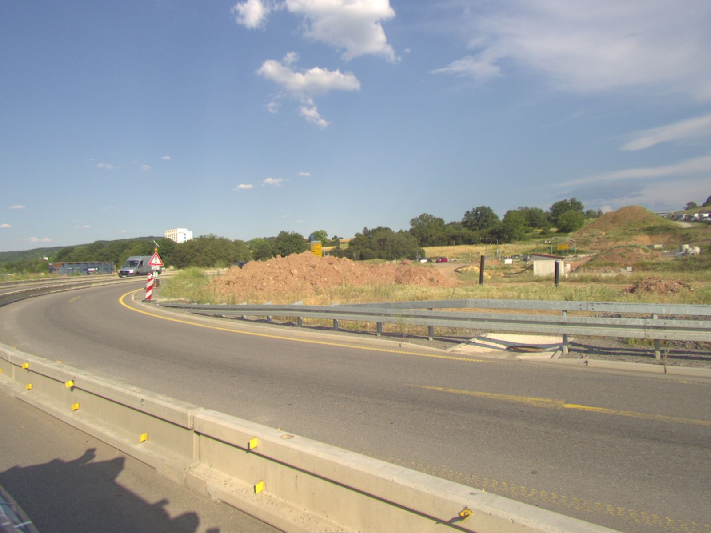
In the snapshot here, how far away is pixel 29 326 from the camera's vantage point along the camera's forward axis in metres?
13.0

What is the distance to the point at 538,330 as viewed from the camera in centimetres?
800

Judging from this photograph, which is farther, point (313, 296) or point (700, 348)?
point (313, 296)

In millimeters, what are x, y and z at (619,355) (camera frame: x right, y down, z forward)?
(4480, 1478, 7731)

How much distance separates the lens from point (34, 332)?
1161 cm

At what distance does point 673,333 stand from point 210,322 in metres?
11.2

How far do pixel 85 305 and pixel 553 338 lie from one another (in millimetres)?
21329

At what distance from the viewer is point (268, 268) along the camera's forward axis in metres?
37.7

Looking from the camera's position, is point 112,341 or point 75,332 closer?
point 112,341

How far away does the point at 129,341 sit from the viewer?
10.0 meters

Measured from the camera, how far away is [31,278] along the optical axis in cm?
3754

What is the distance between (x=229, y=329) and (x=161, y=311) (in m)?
6.47

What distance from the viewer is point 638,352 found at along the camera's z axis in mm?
8110

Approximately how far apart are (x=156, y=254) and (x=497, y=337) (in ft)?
99.9

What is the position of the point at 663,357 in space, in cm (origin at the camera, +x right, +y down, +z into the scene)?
(493, 142, 732)

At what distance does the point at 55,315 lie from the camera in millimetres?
16663

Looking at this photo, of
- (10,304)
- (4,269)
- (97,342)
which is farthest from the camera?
(4,269)

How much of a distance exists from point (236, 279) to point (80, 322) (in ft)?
61.9

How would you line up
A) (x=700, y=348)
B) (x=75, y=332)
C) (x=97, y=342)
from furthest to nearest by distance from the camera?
1. (x=75, y=332)
2. (x=97, y=342)
3. (x=700, y=348)

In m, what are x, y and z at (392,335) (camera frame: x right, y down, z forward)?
(0.86, 1.56, 10.44)

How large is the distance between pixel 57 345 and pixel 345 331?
6498 mm

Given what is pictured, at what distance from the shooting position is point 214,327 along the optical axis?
42.0 ft

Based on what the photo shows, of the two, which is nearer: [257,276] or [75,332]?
[75,332]
